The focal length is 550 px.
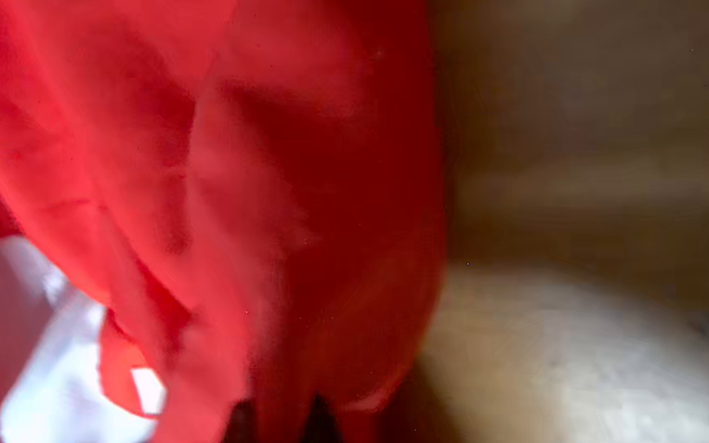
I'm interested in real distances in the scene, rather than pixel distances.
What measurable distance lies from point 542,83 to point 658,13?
0.016m

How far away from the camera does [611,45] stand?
74 millimetres

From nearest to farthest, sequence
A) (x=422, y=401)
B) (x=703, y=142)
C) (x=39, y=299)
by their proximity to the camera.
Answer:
1. (x=703, y=142)
2. (x=422, y=401)
3. (x=39, y=299)

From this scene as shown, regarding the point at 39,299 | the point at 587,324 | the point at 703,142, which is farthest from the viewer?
the point at 39,299

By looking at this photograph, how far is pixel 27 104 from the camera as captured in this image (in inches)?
5.84

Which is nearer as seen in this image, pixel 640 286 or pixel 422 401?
pixel 640 286

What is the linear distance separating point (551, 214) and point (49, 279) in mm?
205

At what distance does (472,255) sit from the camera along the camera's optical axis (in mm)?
101

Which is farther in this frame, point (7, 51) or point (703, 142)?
point (7, 51)

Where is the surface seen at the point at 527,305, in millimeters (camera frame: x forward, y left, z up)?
(99, -27, -12)

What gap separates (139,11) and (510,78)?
0.073 m

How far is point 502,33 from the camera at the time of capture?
81 mm

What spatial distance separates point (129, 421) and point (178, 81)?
0.502ft

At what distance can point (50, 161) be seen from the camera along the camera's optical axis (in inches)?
6.09

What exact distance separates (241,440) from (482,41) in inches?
2.49

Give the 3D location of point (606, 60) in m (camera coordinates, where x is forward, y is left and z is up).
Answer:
(0.075, -0.032, 0.020)

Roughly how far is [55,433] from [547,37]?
21.5cm

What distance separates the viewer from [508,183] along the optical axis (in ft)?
0.299

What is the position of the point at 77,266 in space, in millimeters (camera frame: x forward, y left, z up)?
(167, 88, -13)

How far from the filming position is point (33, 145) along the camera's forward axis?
15.3 cm

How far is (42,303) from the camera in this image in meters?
0.221

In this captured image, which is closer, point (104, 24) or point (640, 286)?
point (640, 286)

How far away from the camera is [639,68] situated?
73mm
